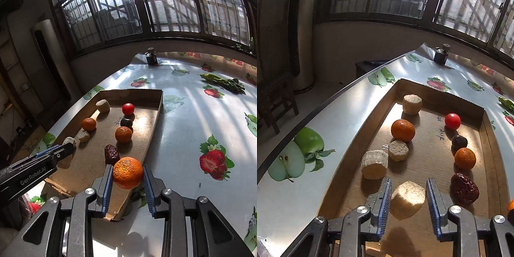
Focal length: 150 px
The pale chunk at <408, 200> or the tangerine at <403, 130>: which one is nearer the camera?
pale chunk
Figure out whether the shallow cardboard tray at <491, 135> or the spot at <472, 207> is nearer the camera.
spot at <472, 207>
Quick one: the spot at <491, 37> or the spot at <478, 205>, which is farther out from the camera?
spot at <491, 37>
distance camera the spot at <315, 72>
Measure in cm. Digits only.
176.5
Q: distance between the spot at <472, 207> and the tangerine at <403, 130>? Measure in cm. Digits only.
14.2
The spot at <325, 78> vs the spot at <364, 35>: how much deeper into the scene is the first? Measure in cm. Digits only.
52.6
